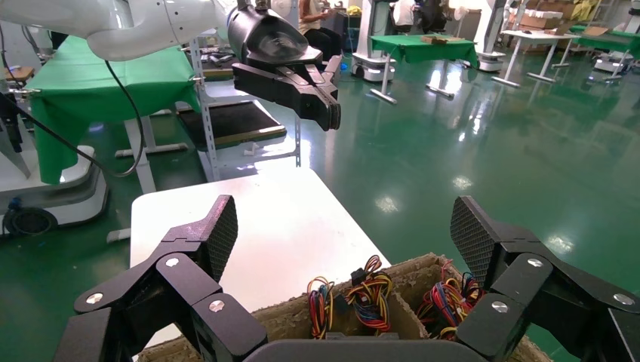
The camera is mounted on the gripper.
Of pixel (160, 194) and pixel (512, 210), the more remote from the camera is pixel (512, 210).
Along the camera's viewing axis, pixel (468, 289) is 39 centimetres out.
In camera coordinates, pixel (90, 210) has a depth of 181 centimetres.
